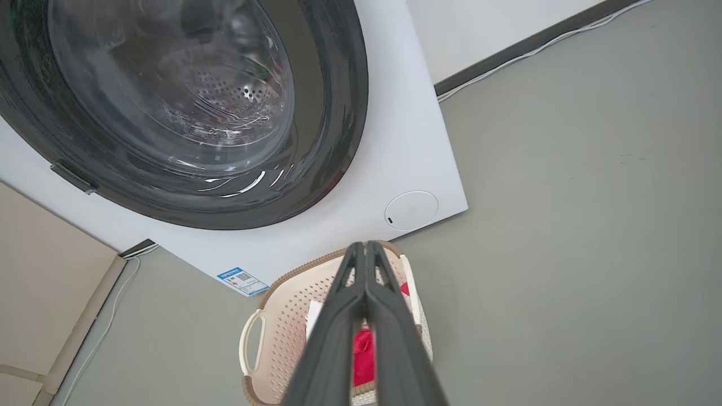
In this image, is the basket at (282, 327) over 100 centimeters away from the camera?
(1) No
(2) Yes
(1)
What depth would a depth sensor at the camera report for the surface at (564, 49)?
(1) 21 centimeters
(2) 75 centimeters
(3) 49 centimeters
(4) 32 centimeters
(2)
Which lies at a shorter distance from the camera: the surface at (203, 206) or the surface at (325, 252)?
(1) the surface at (325, 252)
(2) the surface at (203, 206)
(2)
